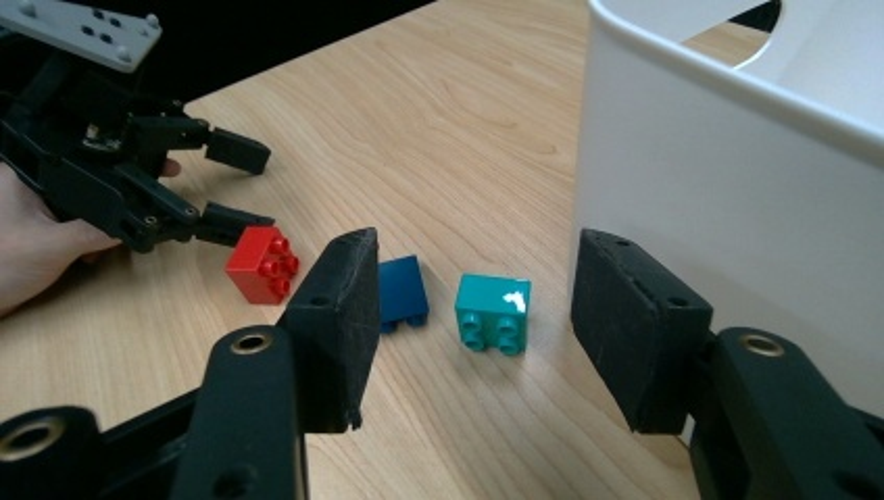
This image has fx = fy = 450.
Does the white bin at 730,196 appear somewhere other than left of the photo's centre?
yes
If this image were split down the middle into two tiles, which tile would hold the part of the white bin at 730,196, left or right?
right
